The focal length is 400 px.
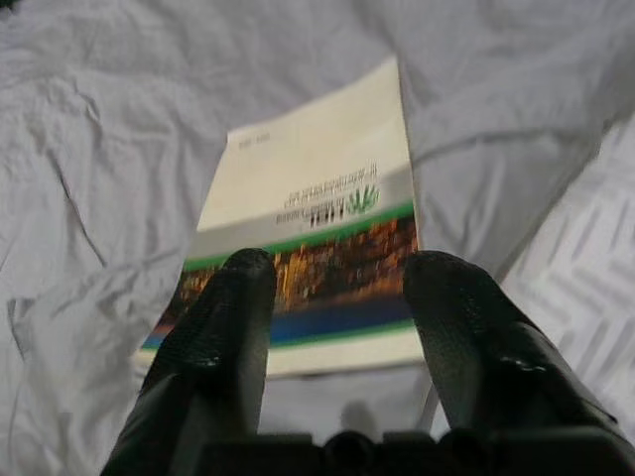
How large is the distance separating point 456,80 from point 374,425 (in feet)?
0.89

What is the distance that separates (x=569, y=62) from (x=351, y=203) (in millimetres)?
170

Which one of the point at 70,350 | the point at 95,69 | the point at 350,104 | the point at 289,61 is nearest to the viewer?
the point at 70,350

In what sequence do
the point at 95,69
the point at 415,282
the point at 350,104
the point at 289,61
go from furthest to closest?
the point at 95,69
the point at 289,61
the point at 350,104
the point at 415,282

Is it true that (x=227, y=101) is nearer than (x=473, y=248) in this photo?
No

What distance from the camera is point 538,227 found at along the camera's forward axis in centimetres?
26.6

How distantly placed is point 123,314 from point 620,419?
33.3 centimetres

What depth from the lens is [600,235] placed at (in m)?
0.25

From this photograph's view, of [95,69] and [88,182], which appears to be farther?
[95,69]

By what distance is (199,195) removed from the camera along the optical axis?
0.41 metres

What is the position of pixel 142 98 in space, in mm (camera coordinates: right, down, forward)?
(-252, -200, 575)

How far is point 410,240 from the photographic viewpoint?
0.25 m

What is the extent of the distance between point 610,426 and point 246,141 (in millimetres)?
405

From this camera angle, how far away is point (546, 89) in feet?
0.84

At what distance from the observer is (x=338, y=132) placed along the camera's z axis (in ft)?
1.18

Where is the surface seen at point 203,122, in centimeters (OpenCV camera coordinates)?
(-13.6, -13.8, 48.0)

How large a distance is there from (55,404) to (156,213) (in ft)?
0.67

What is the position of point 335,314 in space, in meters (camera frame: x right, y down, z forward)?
(0.012, 0.048, 0.247)

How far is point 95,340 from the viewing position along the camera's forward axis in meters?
0.30

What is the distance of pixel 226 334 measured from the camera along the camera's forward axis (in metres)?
0.07

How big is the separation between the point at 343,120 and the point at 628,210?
0.23 meters

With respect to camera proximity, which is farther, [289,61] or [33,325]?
[289,61]

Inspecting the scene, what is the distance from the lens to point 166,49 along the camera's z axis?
2.034 feet
